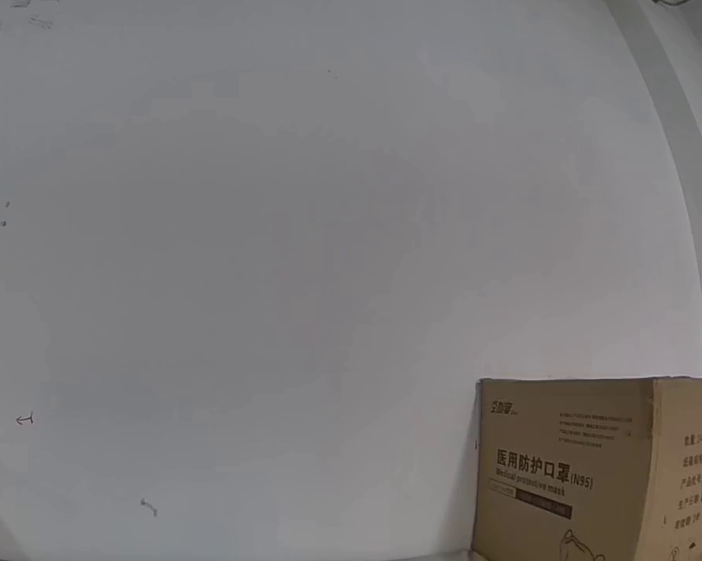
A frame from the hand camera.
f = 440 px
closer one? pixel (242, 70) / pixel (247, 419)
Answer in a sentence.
Pixel (247, 419) is closer.
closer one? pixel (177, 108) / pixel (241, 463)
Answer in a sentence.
Pixel (241, 463) is closer.
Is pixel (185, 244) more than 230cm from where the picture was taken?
No
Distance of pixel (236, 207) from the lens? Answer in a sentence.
Its depth is about 115.2cm.
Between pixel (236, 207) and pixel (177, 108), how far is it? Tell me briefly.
~36.4cm
